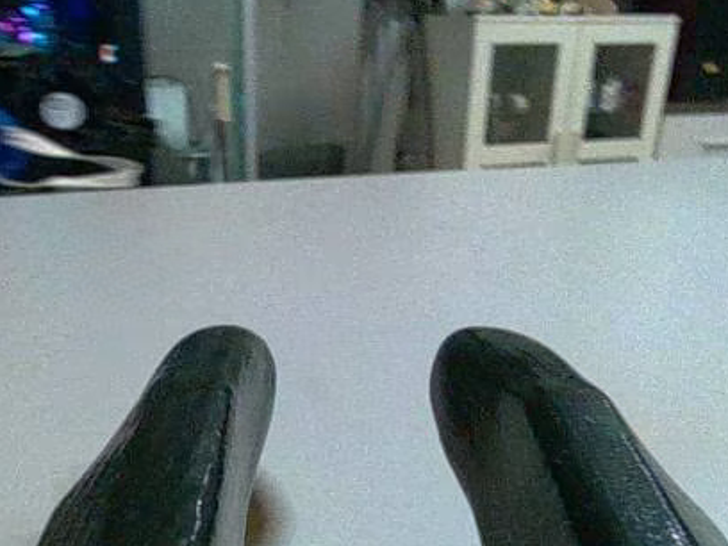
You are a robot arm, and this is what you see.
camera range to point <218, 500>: 6.5 centimeters
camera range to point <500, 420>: 8.2 centimeters
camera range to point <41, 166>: 77.5 centimeters
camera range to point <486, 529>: 8.8 centimeters
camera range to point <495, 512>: 8.4 centimeters
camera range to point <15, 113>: 87.3 centimeters
